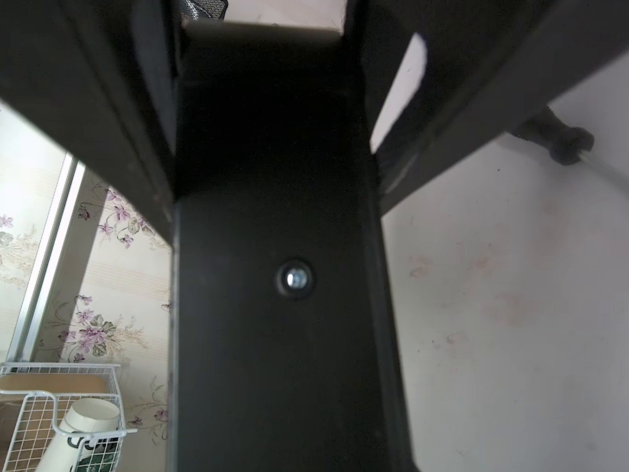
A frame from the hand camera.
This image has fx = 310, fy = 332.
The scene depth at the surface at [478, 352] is 23.0 centimeters.
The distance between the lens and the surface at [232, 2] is 58.2 centimeters.
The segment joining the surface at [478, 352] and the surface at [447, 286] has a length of 5.7 centimeters.
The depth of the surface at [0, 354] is 46.3 centimeters.
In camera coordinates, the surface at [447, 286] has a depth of 27.1 centimeters.
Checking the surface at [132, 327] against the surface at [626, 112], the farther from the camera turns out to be the surface at [132, 327].
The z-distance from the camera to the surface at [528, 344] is 20.4 centimeters.
